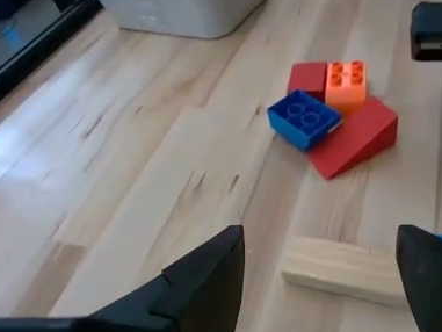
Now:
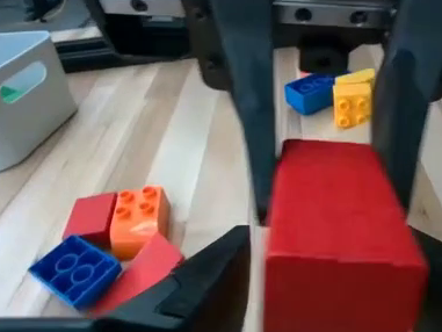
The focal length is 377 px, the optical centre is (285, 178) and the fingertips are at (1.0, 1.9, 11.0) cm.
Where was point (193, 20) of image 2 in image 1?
out of view
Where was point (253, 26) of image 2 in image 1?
out of view
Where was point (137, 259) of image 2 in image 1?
[351, 116]
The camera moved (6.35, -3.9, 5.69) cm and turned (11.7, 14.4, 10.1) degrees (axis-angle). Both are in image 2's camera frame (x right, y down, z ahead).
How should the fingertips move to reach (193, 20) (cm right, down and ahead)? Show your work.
Same point in image 1: out of view, so can't triangulate
Estimated depth: about 12.7 cm
Right of the camera = (x - centre x) * depth / focal length = (193 - 285) * 12.7 / 377 = -3.1 cm
Down from the camera = (y - centre y) * depth / focal length = (20 - 178) * 12.7 / 377 = -5.3 cm
From the fingertips = (right, down, depth) - fingertips = (-3.1, -5.3, 12.7) - (1.0, 1.9, 11.0) = (-4.1, -7.2, 1.7) cm
Is that point where the fingertips would close? no
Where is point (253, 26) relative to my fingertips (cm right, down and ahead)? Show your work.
Same point in image 1: out of view, so can't triangulate
Estimated depth: about 11.1 cm
Right of the camera = (x - centre x) * depth / focal length = (253 - 285) * 11.1 / 377 = -0.9 cm
Down from the camera = (y - centre y) * depth / focal length = (26 - 178) * 11.1 / 377 = -4.5 cm
From the fingertips = (right, down, depth) - fingertips = (-0.9, -4.5, 11.1) - (1.0, 1.9, 11.0) = (-1.9, -6.4, 0.1) cm
Is that point where the fingertips would close? no
